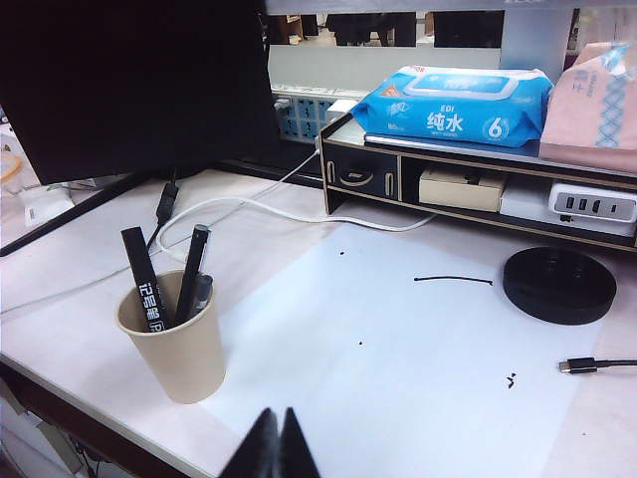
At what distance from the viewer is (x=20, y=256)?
603 mm

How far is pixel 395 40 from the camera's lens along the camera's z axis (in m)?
0.735

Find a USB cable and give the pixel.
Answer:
[583, 365]

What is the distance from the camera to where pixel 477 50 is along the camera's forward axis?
62.6 cm

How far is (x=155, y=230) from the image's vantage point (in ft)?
2.046

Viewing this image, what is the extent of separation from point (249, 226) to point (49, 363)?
276 millimetres

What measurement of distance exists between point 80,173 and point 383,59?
49.2 cm

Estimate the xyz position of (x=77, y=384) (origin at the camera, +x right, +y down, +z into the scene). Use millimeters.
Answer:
(-223, 133, 411)

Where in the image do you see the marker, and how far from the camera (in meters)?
(145, 281), 0.354 meters

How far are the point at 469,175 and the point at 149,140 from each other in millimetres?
448

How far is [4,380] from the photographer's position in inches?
18.13

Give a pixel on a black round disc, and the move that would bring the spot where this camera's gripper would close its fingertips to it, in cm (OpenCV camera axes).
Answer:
(556, 285), offset (23.7, 1.0, 35.0)

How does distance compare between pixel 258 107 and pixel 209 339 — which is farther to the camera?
pixel 258 107

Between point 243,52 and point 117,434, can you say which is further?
point 243,52

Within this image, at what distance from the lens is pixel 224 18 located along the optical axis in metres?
0.573

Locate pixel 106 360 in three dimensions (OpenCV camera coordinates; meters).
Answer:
(-0.207, 0.117, 0.432)

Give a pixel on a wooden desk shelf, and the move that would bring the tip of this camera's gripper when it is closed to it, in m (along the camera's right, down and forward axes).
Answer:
[468, 158], offset (0.161, -0.120, 0.383)

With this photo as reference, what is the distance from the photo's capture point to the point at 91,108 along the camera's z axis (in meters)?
0.621

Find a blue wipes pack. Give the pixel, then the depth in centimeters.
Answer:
(453, 105), 47.5 centimeters

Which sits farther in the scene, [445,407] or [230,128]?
[230,128]

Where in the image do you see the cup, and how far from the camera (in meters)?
(179, 348), 0.342 meters

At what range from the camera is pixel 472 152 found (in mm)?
473

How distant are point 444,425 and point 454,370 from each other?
0.178 feet
